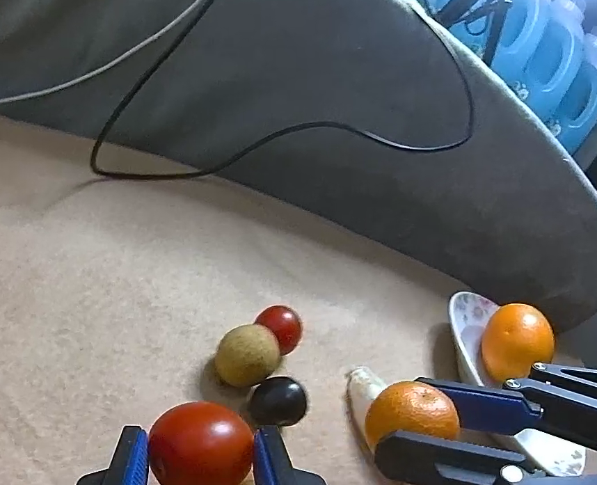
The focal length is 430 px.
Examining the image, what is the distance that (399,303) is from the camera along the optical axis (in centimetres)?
32.5

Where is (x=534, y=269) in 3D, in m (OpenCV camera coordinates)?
(0.279, 0.017, 0.451)

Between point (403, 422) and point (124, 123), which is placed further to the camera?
point (124, 123)

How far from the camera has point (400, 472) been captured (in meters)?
0.129

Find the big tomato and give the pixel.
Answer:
(202, 449)

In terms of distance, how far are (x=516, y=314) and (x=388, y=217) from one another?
0.454 feet

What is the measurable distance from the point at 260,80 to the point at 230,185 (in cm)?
8.3

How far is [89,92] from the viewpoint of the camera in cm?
26.1

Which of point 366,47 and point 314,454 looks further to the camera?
point 366,47

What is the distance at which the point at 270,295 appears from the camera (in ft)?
0.792

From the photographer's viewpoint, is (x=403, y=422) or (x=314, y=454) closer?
(x=403, y=422)

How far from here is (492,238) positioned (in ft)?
1.356

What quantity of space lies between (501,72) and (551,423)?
57.8cm

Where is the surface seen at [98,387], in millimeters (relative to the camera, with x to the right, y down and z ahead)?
(-73, 52, 139)

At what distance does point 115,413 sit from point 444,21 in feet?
1.674

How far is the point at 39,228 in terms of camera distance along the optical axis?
0.601 feet

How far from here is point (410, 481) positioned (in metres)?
0.128

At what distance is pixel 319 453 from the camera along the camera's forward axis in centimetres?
17.4
